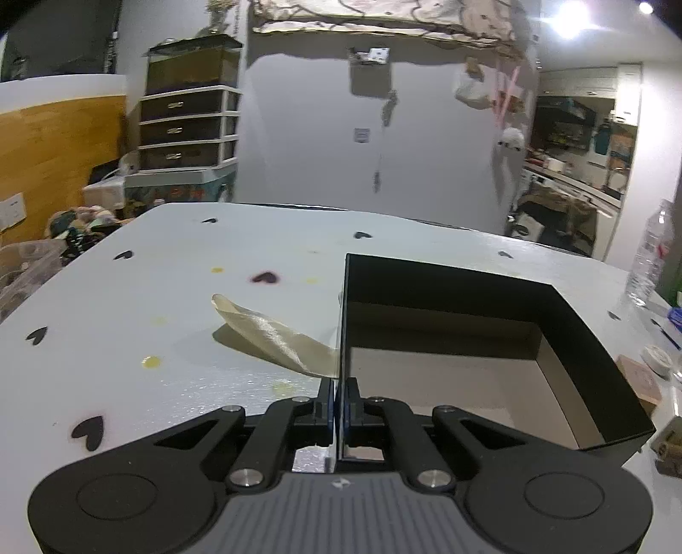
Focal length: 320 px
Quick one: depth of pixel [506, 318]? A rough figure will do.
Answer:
Approximately 0.26m
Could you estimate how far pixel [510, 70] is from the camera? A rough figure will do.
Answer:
Approximately 0.82m
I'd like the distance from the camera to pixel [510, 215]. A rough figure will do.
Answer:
Approximately 1.17m
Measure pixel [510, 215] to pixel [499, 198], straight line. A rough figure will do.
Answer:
Approximately 0.09m
